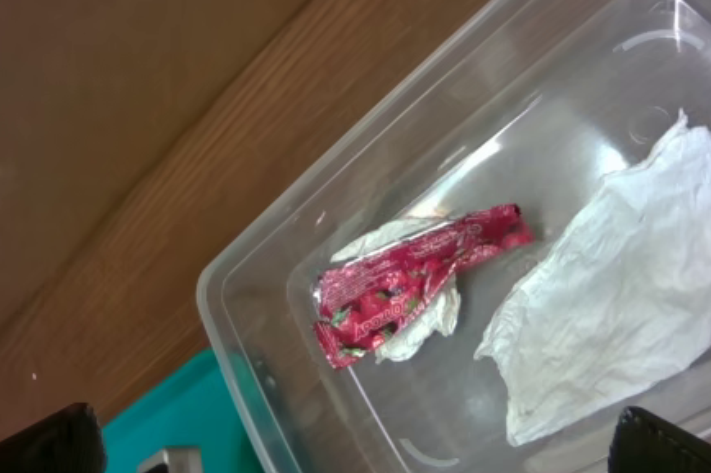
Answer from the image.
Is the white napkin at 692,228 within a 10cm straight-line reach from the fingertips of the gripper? No.
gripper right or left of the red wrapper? left
